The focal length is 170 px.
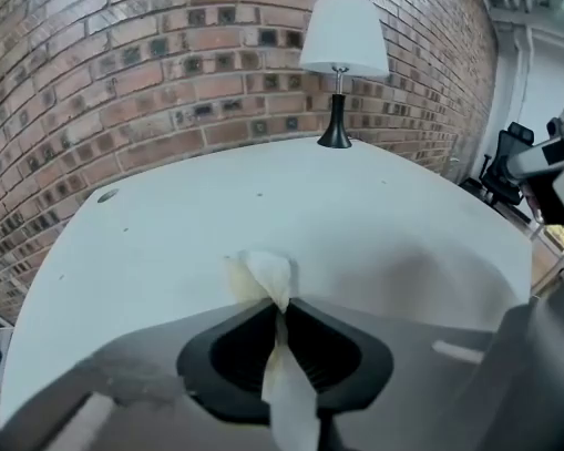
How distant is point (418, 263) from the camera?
142mm

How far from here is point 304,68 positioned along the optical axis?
1.018 ft

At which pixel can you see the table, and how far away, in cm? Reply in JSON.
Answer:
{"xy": [172, 236], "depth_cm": 17.8}

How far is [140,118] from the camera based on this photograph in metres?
0.280

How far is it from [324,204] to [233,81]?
1.262 feet

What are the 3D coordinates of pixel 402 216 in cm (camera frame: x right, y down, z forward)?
(15.8, -1.0, 19.4)

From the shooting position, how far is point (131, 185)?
0.981 feet

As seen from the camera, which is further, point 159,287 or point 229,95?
point 229,95

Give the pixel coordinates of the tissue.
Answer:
(266, 274)

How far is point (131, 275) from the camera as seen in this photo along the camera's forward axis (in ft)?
0.446

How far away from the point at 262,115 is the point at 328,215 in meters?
0.371

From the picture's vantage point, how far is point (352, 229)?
7.12 inches

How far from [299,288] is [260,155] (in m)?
0.325

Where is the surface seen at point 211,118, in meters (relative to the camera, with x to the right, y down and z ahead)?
(-0.179, -0.272, 0.357)

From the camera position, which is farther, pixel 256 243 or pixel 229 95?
pixel 229 95

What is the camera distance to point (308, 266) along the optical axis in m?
0.148

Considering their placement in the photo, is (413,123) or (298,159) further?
(413,123)

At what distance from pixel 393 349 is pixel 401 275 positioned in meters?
0.066

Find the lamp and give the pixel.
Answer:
[342, 38]

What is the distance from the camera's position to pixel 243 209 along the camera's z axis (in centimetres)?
21.3
